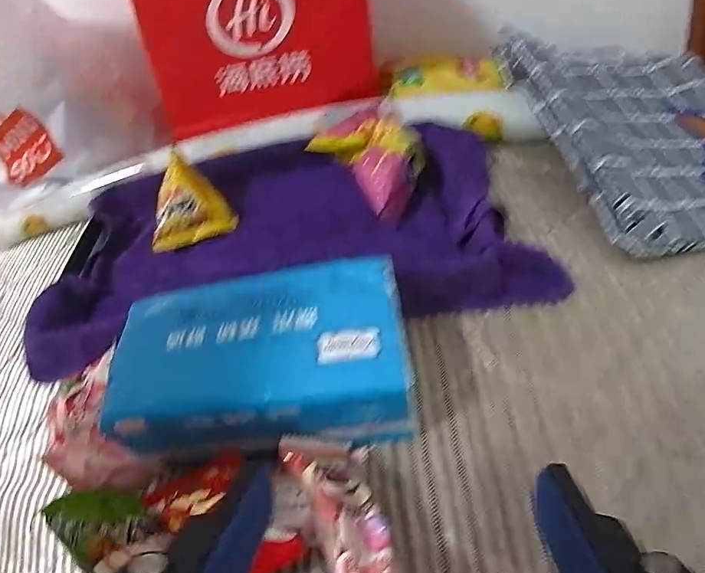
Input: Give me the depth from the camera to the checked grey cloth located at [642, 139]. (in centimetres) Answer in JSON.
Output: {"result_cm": 36.6}
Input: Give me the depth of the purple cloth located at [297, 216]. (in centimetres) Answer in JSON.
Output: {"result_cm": 38.7}
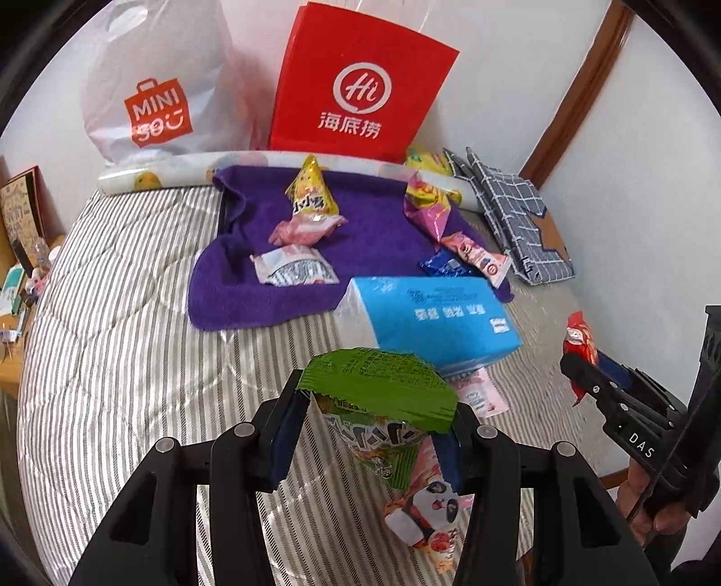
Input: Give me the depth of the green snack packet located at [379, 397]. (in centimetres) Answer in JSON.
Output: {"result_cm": 8.2}
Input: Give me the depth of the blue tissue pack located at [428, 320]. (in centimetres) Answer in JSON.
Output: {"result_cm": 20.9}
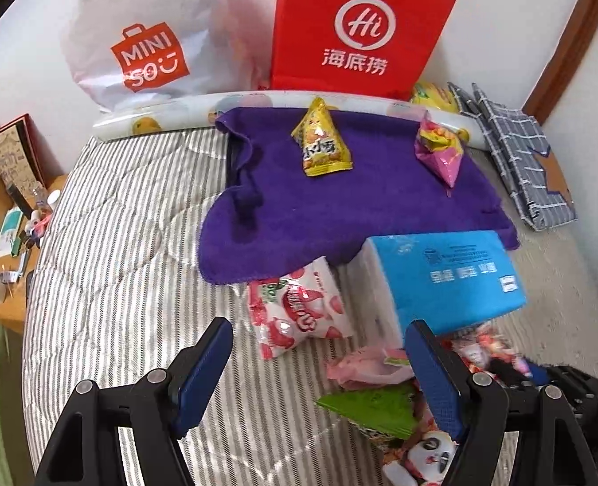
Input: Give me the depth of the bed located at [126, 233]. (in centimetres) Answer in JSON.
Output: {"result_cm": 23.9}
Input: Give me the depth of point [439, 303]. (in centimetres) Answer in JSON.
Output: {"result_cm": 17.5}
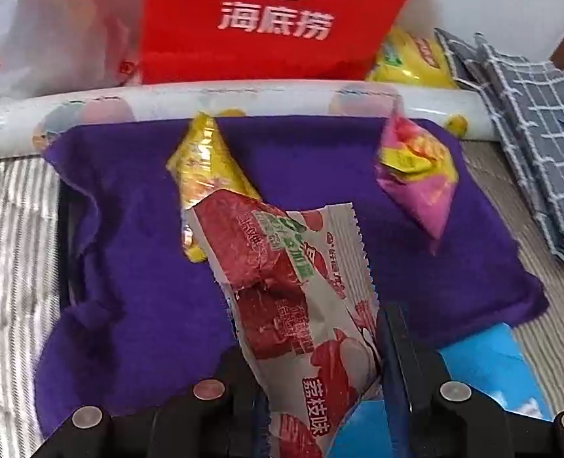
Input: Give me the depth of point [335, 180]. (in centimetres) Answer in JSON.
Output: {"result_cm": 33.6}
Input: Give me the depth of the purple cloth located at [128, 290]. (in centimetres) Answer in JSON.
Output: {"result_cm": 24.2}
